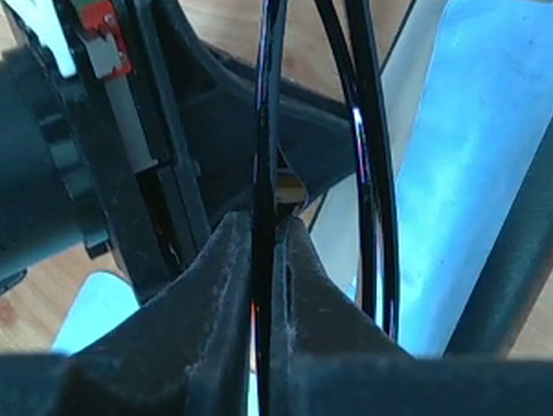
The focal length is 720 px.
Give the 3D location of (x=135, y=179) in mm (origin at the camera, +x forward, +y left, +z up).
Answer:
(184, 36, 8)

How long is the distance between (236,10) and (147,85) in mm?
128

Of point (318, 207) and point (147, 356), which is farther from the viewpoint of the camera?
point (318, 207)

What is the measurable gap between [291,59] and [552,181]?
13.0cm

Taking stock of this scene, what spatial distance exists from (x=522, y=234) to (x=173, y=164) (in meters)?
0.097

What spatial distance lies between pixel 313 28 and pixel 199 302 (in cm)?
20.6

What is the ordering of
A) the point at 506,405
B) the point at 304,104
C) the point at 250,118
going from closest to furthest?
the point at 506,405
the point at 250,118
the point at 304,104

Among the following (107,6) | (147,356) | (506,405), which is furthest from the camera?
(107,6)

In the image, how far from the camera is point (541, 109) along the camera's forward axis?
0.797 feet

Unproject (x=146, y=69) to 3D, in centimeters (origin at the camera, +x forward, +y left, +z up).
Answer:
(17.7, 3.3, 3.5)

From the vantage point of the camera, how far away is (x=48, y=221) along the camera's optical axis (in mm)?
190

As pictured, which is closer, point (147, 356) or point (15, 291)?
point (147, 356)

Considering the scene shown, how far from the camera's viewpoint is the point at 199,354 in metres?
0.082

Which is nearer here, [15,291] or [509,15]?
[509,15]

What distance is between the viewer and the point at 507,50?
24.5 cm

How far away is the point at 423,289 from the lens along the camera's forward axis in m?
0.257

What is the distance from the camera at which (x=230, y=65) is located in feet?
0.741

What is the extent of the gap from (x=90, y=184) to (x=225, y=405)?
11.6 centimetres

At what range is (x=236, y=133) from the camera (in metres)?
0.214

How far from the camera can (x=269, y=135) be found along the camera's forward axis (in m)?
0.155

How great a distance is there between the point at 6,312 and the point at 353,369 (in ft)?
1.101

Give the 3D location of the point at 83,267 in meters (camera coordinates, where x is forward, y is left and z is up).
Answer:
(0.326, 0.086, -0.026)

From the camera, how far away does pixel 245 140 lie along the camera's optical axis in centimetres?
21.8
